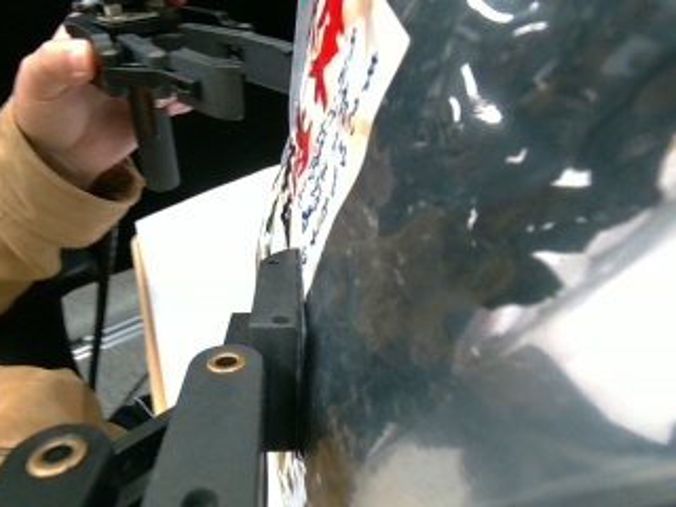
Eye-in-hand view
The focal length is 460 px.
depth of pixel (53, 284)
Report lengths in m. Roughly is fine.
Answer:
0.46 m
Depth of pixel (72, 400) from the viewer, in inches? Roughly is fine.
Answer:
13 in
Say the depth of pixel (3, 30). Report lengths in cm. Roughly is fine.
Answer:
74 cm
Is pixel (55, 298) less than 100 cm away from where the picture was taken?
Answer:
yep
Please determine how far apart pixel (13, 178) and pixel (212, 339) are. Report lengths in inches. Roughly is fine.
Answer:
8 in
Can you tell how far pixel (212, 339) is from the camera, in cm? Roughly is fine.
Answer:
38 cm
